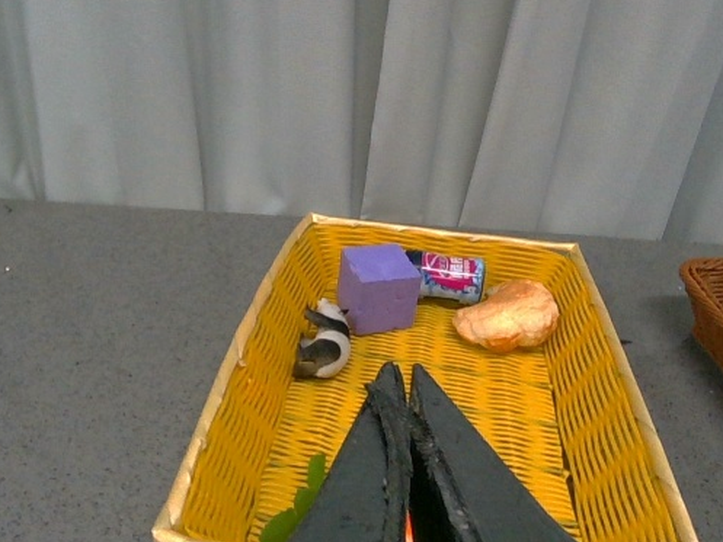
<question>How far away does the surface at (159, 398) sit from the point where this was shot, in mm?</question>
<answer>roughly 462 mm</answer>
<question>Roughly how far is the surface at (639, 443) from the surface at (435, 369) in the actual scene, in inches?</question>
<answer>roughly 6.9 in</answer>
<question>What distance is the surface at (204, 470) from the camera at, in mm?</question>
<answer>roughly 331 mm</answer>
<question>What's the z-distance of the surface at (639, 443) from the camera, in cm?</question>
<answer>roughly 37.7 cm</answer>
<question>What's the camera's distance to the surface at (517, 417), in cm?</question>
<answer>roughly 46.5 cm</answer>
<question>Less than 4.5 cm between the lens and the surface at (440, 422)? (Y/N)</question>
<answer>N</answer>
